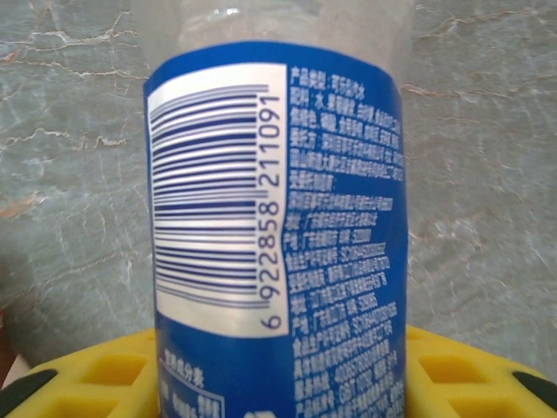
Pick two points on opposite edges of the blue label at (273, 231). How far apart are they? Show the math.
Physical size ≈ 4.9 cm
Edges: (153, 237), (406, 226)
Size in the image = √((406 - 153)² + (237 - 226)²) = 253 px
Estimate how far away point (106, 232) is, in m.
0.188
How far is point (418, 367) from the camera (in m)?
0.065
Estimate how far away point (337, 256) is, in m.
0.057
